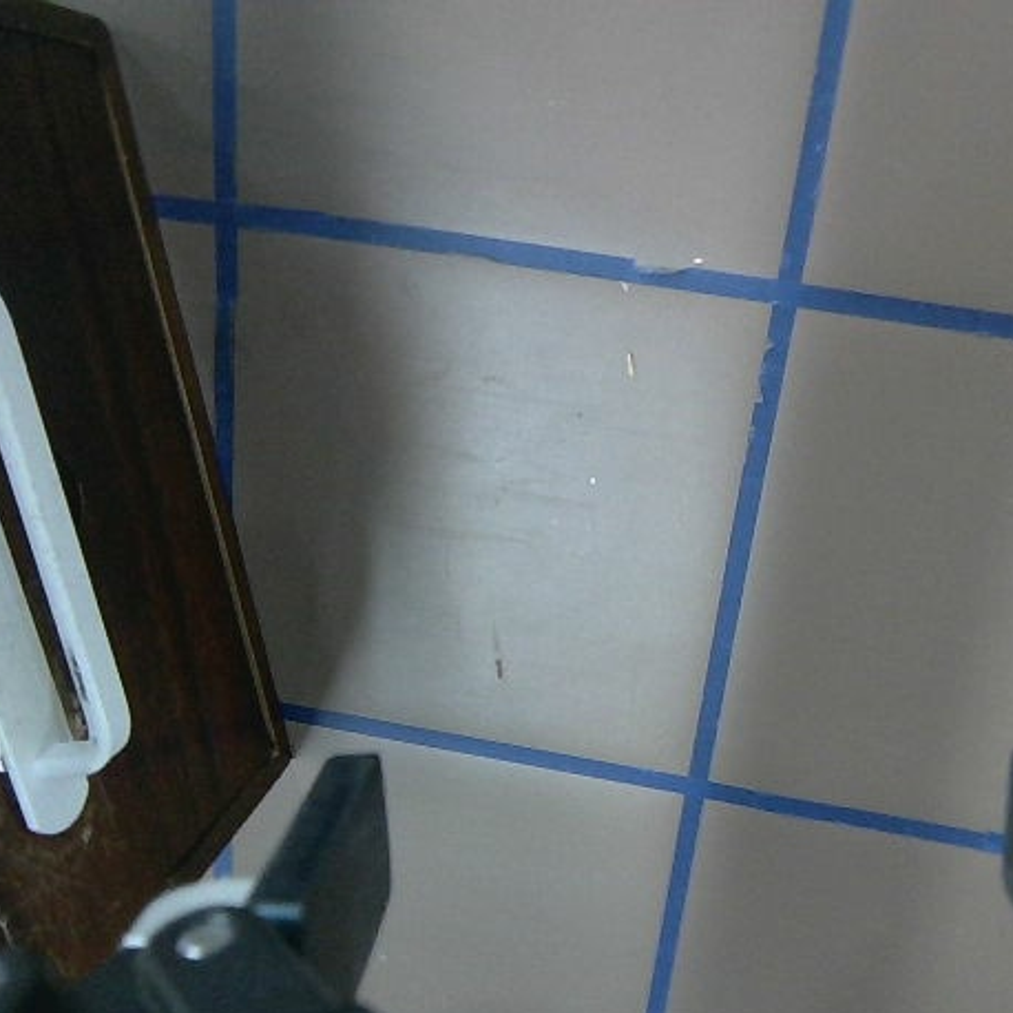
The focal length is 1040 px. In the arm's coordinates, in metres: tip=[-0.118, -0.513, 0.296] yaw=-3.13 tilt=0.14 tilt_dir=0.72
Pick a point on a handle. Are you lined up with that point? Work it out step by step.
Handle: pixel (5, 662)
Going straight down, the gripper lands at: (734, 417)
Error right in the picture ≈ -0.224 m
Error up in the picture ≈ -0.046 m
Picture right, in the arm's axes = (cos(yaw), sin(yaw)) = (cos(-3.13), sin(-3.13)) = (-1.000, -0.012)
Picture up, in the arm's axes = (-sin(yaw), cos(yaw)) = (0.012, -1.000)
Move = error right × picture right + error up × picture up = -0.224 × (-1.000, -0.012) + (-0.046) × (0.012, -1.000) = (0.223, 0.049) m
Goal = tip + move = (-0.118, -0.513) + (0.223, 0.049) = (0.105, -0.464) m
Length of the move = √(0.223² + 0.049²) = 0.228 m
Lined up (within 0.02 m)? 0.228 ≥ 0.02, so no
